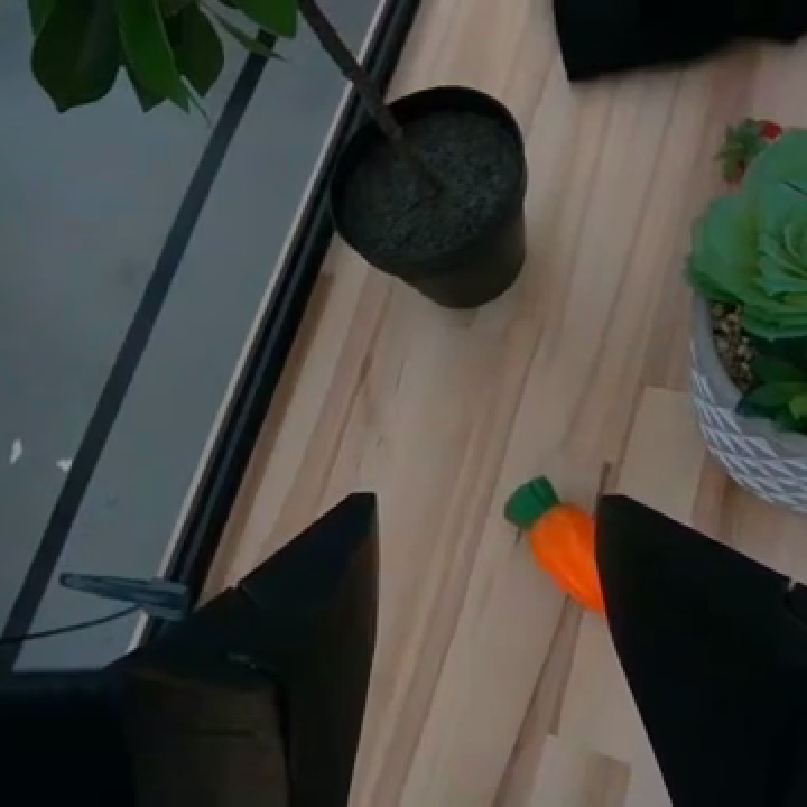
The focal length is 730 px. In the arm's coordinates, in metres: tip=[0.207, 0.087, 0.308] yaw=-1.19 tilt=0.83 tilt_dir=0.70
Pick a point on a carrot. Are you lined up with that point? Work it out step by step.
Carrot: pixel (559, 545)
Spot straight below the gripper: (650, 681)
Error right in the image ≈ -0.036 m
Error up in the image ≈ 0.067 m
Image right, in the arm's axes = (cos(yaw), sin(yaw)) = (cos(-1.19), sin(-1.19)) = (0.372, -0.928)
Image up, in the arm's axes = (-sin(yaw), cos(yaw)) = (0.928, 0.372)
Move = error right · image right + error up · image up = -0.036 · (0.372, -0.928) + 0.067 · (0.928, 0.372) = (0.049, 0.058) m
Goal = tip + move = (0.207, 0.087) + (0.049, 0.058) = (0.256, 0.145) m
Distance to move = √(0.049² + 0.058²) = 0.076 m
Lined up (within 0.02 m)? 0.076 ≥ 0.02, so no
